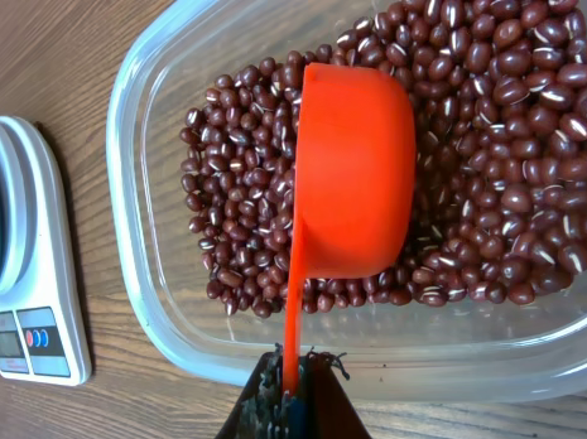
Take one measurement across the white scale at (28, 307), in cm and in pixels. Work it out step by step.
True span ≈ 21.2 cm
Edges: (1, 117), (42, 381)
Span in pixels = √((42 - 1)² + (381 - 117)²) = 267 px
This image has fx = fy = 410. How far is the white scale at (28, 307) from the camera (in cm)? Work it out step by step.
Depth = focal length × true span / span in pixels = 410 × 21.2 / 267 = 32.6 cm
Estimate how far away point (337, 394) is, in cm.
7.1
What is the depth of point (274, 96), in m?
0.142
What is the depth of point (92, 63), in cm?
29.1
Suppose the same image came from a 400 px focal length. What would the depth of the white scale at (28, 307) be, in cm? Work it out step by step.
Depth = focal length × true span / span in pixels = 400 × 21.2 / 267 = 31.8 cm
